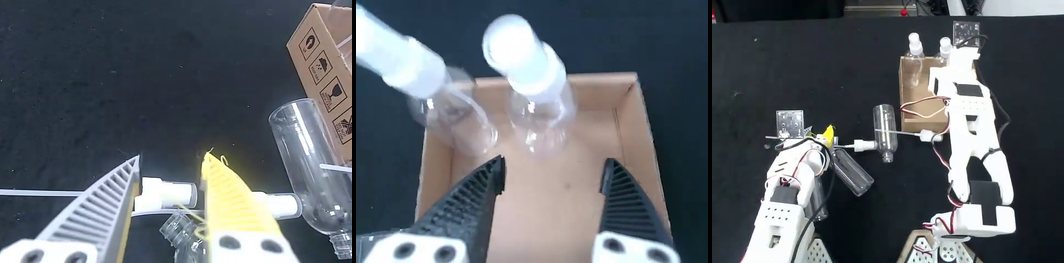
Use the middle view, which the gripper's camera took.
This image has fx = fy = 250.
- How much distance separates the camera from pixel (479, 148)?
(1) 196 mm
(2) 106 mm
- (1) 196 mm
- How much distance separates the camera from the cardboard box located at (630, 142)?
(1) 192 mm
(2) 895 mm
(3) 414 mm
(4) 89 mm
- (1) 192 mm
- How much distance separates the camera from pixel (569, 175)?
(1) 208 mm
(2) 447 mm
- (1) 208 mm
- How much distance separates the camera from pixel (471, 69)?
(1) 518 mm
(2) 243 mm
- (2) 243 mm
- How much distance separates the camera from pixel (530, 22)?
(1) 380 mm
(2) 250 mm
(3) 876 mm
(4) 577 mm
- (2) 250 mm
- How much distance separates the camera from pixel (545, 249)?
(1) 407 mm
(2) 193 mm
(3) 92 mm
- (2) 193 mm
- Tell me which of pixel (521, 216) and pixel (597, 41) sits nearer to the lens.
(1) pixel (597, 41)
(2) pixel (521, 216)
- (2) pixel (521, 216)
